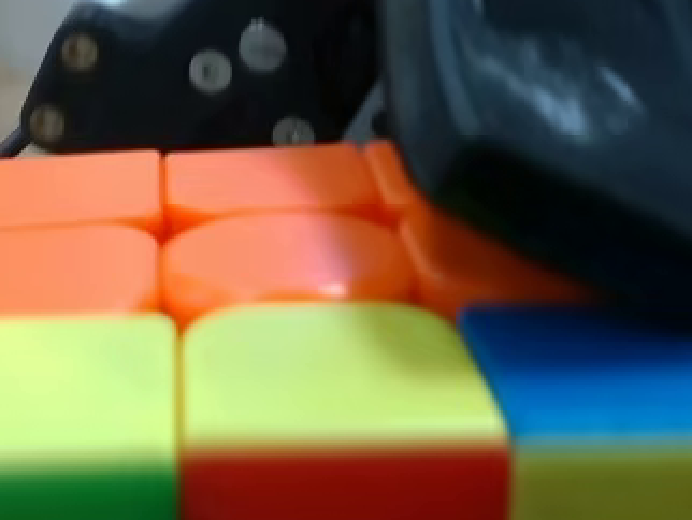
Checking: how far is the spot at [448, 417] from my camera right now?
Roughly 3.0in.
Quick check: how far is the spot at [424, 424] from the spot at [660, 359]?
Roughly 0.7in.
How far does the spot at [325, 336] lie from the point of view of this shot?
Roughly 3.4in.
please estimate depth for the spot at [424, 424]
Roughly 3.0in.
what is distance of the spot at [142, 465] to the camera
Roughly 2.9in.
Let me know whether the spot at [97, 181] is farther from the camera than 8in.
No.
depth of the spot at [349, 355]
Roughly 3.3in.
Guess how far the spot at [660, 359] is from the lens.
Roughly 3.3in.
